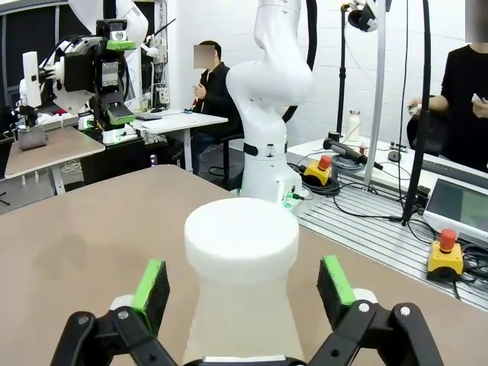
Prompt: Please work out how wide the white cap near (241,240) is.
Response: approx. 48 mm

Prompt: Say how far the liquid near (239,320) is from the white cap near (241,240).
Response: approx. 40 mm

